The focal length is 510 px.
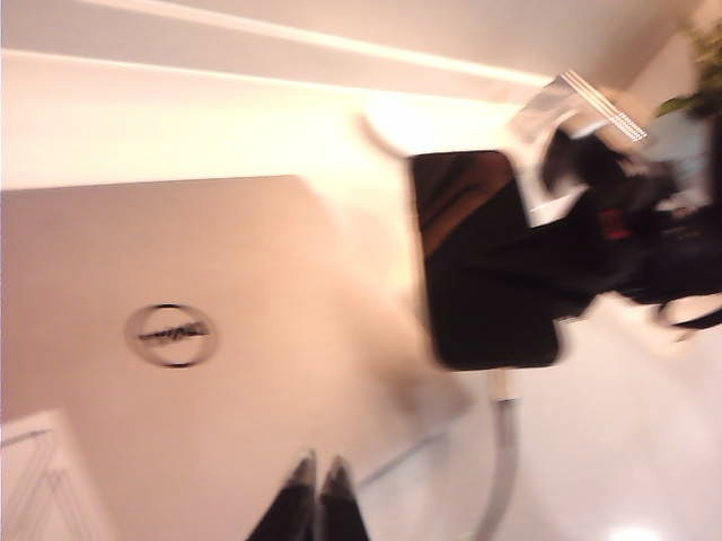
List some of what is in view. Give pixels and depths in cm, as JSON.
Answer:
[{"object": "phone", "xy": [481, 259], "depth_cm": 31.1}]

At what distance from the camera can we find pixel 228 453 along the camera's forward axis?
24.4 centimetres

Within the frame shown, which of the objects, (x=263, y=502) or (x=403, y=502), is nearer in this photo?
(x=263, y=502)

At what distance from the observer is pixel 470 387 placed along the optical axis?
37.9 centimetres

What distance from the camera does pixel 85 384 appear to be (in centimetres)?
23.3

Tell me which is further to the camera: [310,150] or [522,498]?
[310,150]

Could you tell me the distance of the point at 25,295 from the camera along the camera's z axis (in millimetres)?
246

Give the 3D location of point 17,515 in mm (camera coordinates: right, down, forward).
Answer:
(-132, 92, 191)

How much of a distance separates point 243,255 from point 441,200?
0.436ft

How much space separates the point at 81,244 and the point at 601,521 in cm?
37.2

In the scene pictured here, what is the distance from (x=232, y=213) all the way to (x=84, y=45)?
0.202m

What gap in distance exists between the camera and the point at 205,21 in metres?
0.455

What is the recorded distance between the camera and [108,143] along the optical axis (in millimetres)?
369

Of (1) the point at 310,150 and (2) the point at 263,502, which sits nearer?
(2) the point at 263,502

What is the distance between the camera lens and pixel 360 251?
15.45 inches

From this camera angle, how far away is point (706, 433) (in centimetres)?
48.9

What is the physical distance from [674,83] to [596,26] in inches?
13.17

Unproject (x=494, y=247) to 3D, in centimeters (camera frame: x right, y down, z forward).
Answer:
(7.5, -1.5, 31.0)
